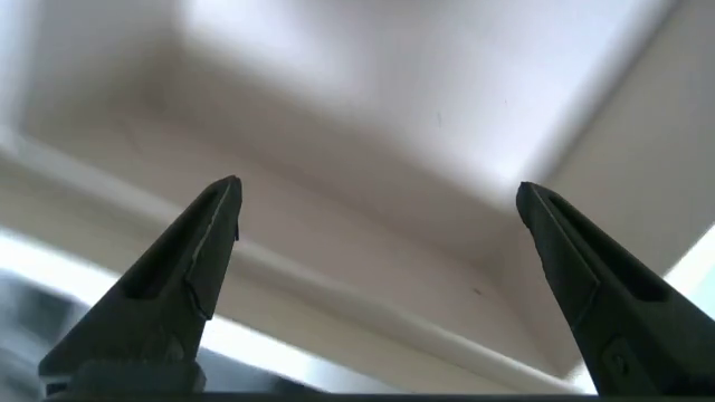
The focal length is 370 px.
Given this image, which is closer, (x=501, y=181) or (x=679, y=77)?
(x=679, y=77)

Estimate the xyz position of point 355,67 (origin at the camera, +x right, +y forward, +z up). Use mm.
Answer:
(-1, 293, 105)

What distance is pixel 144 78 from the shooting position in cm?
27.2

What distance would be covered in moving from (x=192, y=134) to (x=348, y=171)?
134mm

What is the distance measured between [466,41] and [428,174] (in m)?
0.112

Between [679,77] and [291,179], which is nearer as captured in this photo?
[679,77]

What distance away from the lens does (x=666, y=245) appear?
20.1 centimetres

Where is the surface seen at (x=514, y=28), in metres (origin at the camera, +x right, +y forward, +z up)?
(0.121, 0.282, 0.132)

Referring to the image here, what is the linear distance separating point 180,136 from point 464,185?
245mm

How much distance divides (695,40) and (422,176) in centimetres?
19.8

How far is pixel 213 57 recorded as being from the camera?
28.8 centimetres

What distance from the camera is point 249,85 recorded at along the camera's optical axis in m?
0.298

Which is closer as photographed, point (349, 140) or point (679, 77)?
point (679, 77)

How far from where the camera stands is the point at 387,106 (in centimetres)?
30.6

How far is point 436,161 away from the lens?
0.325 metres

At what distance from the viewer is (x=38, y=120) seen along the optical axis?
0.190 m

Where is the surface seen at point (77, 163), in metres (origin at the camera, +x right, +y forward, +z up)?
(-0.157, 0.206, 0.020)

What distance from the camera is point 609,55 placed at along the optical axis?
28.4 cm

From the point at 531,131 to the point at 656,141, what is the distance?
0.096 m

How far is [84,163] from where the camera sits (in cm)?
20.9

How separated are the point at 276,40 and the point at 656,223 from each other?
28.2cm
